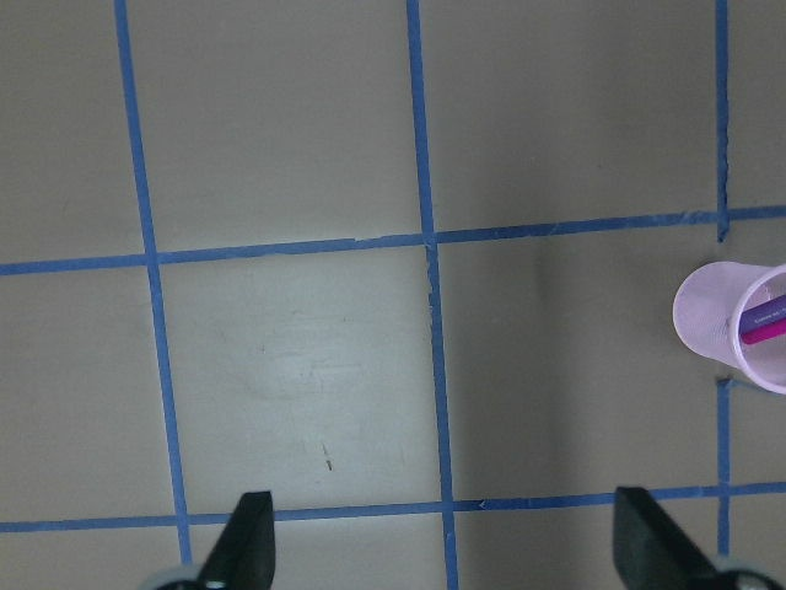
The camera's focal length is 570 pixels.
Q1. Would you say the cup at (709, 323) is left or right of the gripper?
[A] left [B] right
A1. B

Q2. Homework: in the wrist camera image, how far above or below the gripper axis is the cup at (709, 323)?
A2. 0.9 cm up

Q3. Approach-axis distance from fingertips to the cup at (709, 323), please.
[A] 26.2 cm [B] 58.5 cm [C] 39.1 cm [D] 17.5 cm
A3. A

